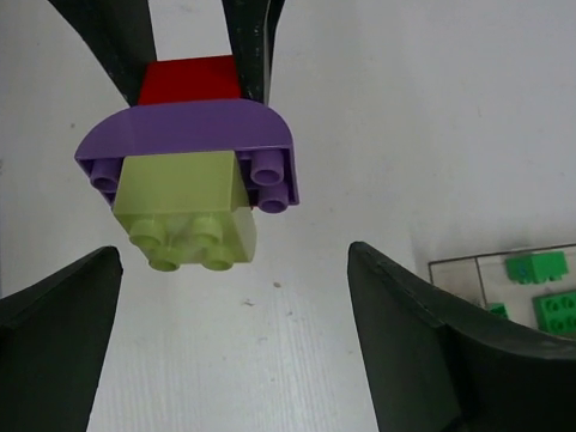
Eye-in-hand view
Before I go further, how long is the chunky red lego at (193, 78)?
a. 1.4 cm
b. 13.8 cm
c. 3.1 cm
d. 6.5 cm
c.
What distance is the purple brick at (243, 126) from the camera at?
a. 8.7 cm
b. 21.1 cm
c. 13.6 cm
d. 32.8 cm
c.
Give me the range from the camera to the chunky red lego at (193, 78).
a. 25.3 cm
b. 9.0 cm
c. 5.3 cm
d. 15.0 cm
d.
